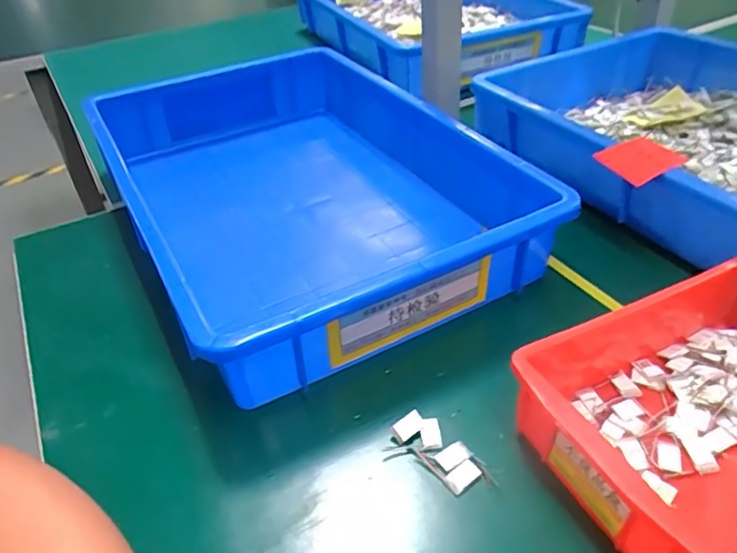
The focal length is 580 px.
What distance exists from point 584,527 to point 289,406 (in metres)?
0.187

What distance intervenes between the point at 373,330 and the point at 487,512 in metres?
0.130

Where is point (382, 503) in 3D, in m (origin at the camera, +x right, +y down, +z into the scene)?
(0.008, 0.127, 0.323)

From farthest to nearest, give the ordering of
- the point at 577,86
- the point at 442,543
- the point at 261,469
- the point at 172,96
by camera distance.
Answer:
the point at 577,86 > the point at 172,96 > the point at 261,469 > the point at 442,543

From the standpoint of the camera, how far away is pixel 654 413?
1.142ft

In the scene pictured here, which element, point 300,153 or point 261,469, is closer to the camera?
point 261,469

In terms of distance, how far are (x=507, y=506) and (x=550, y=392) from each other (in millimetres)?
68

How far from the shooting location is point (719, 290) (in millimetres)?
378

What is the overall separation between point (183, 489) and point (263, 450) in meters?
0.050

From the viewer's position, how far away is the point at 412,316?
0.394m

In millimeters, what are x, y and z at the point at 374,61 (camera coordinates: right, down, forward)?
(8, -277, 744)

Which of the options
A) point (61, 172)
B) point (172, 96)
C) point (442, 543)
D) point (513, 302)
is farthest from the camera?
point (61, 172)

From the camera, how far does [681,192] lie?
41.9 cm

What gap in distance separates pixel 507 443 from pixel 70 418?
273 millimetres

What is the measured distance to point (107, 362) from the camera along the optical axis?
0.407 metres

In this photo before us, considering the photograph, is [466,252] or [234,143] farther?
[234,143]

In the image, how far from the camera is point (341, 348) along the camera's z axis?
14.79 inches

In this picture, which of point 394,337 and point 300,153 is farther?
point 300,153

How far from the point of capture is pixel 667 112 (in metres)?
0.580

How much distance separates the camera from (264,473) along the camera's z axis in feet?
1.122

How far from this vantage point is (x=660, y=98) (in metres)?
0.603

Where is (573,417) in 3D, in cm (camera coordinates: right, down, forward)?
(11.0, 7.5, 30.9)

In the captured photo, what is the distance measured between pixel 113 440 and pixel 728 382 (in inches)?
14.92
